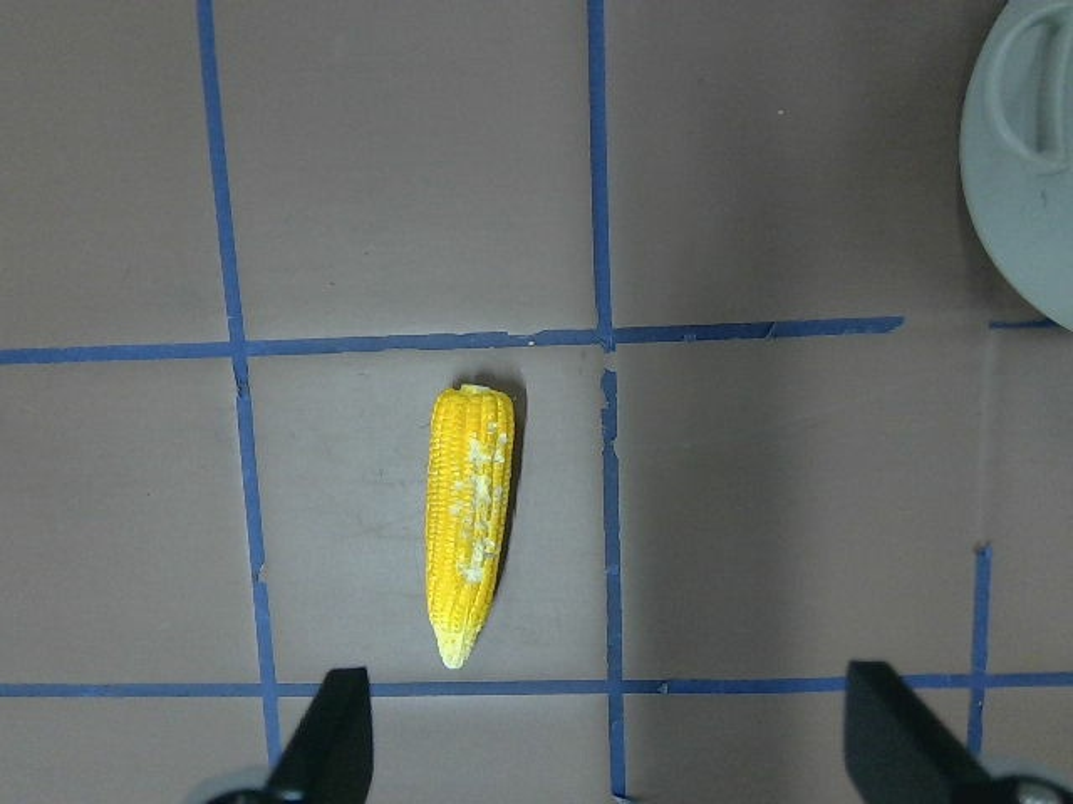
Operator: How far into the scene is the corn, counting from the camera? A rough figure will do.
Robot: approx. 46cm
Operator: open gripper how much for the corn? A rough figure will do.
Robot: approx. 5cm
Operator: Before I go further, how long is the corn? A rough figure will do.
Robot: approx. 18cm
